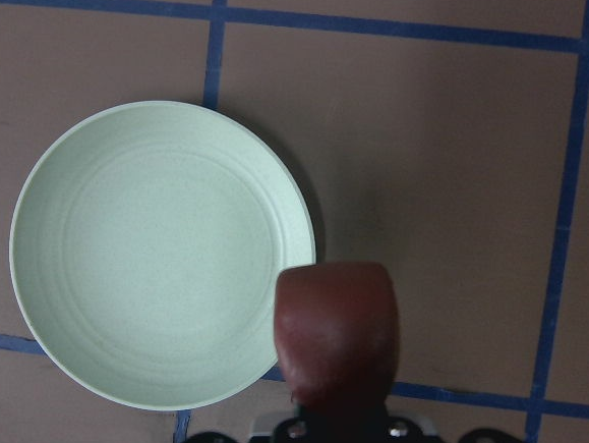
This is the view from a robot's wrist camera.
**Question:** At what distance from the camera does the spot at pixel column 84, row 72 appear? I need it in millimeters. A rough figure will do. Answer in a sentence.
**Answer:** The spot at pixel column 84, row 72 sits 321 millimeters from the camera.

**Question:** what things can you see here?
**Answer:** a plate, a dark red object, lined surface, gripper parts

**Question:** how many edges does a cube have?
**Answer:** a cube has twelve edges.

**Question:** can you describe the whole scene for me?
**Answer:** a round, pale plate sits empty on a brownish surface marked with a grid of dark blue lines. a smooth, dark red object sticks up in front of the plate's edge, and black mechanical parts show along the bottom of the view.

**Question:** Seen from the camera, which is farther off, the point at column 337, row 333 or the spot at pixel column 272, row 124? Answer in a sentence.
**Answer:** Between the point at column 337, row 333 and the spot at pixel column 272, row 124, the more distant from the lens is the spot at pixel column 272, row 124.

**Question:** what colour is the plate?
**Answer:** the plate is a pale, whitish green.

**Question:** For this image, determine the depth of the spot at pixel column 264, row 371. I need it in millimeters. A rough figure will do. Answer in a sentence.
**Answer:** Relative to the camera, the spot at pixel column 264, row 371 sits at a depth of 301 millimeters.

